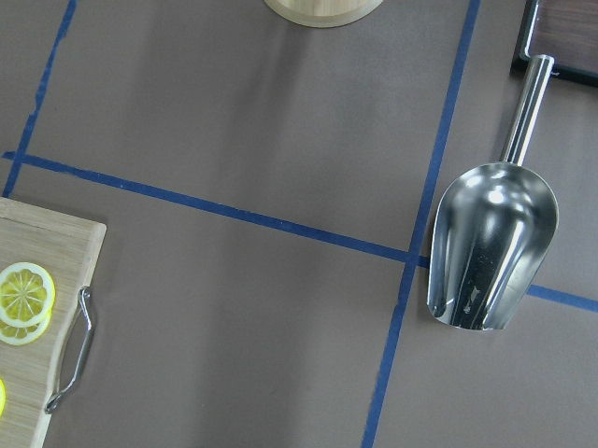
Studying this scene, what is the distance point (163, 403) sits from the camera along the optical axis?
15.67 inches

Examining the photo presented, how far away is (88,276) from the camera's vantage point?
407mm

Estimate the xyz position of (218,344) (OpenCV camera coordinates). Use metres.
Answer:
(-0.076, 0.114, 0.401)

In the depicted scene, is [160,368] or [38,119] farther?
[38,119]

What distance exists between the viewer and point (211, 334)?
0.403 meters

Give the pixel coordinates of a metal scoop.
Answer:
[491,247]

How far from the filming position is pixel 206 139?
425 mm

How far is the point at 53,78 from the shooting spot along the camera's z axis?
44.3 centimetres

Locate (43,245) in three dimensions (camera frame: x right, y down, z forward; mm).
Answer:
(-242, 22, 407)

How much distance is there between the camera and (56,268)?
40.4 cm

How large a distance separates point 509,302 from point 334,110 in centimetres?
23.5

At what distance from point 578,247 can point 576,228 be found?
0.018 metres

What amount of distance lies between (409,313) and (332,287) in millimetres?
74

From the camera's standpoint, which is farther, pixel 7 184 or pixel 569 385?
pixel 7 184

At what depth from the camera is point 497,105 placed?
41.2 cm

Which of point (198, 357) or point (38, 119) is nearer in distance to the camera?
point (198, 357)

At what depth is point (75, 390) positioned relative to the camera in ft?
1.323

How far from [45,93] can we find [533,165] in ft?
1.597
